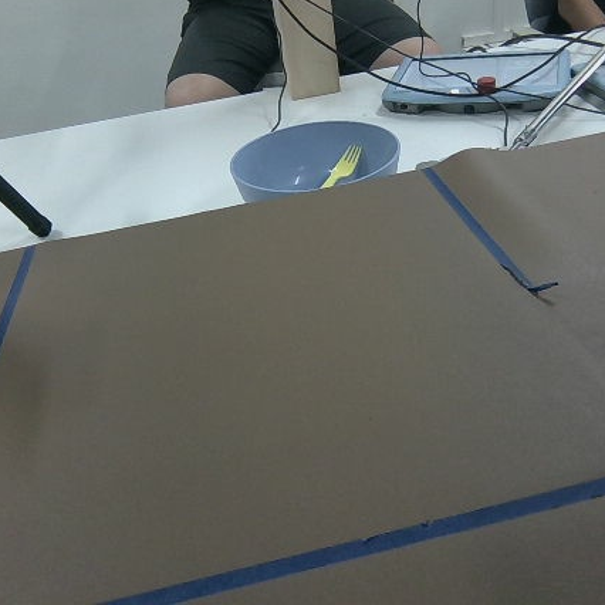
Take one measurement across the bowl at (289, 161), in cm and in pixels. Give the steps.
Real size ~ 19.6 cm
Edges: (232, 172), (396, 140)
Apparent size = sqrt((396 - 232)**2 + (172 - 140)**2) = 167 px
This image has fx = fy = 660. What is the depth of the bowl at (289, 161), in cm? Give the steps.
Depth = focal length * real size / apparent size = 660 * 19.6 / 167 = 77.5 cm
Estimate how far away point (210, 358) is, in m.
0.465
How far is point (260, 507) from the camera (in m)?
0.355
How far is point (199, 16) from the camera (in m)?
1.475
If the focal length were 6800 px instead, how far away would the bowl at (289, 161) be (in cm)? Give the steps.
Depth = focal length * real size / apparent size = 6800 * 19.6 / 167 = 798.1 cm
